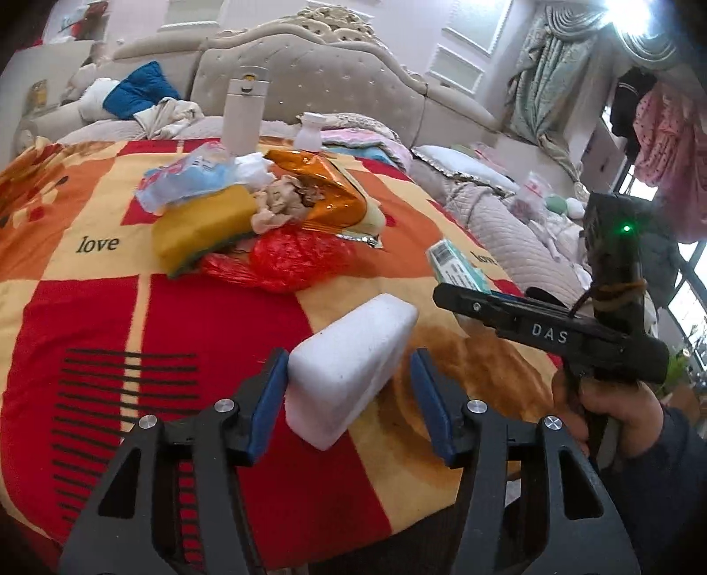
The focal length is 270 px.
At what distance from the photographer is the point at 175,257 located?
18.0cm

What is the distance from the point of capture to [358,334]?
0.13m

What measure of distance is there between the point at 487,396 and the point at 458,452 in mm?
159

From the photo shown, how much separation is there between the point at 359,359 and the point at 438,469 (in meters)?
0.10

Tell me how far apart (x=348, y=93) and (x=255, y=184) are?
146.9 cm

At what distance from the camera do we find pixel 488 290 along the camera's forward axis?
0.603 ft

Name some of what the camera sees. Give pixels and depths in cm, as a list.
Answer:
- tissue pack (458, 268): 19.6 cm
- white foam block (349, 381): 10.6 cm

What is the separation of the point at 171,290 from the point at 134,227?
0.383 feet

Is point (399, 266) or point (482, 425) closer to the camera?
point (482, 425)

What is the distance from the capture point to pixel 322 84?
1.23 metres

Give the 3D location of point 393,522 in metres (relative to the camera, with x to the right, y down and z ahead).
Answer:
(0.024, 0.128, 0.108)

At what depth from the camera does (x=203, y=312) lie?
0.578ft

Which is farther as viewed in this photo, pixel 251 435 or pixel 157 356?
pixel 157 356

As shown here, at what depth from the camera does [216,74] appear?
3.467 feet

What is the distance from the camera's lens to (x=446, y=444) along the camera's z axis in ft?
0.22

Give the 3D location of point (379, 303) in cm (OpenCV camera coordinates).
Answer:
(1.7, 0.8, 15.4)

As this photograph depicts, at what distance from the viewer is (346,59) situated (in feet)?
3.85

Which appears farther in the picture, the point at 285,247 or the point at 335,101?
the point at 335,101
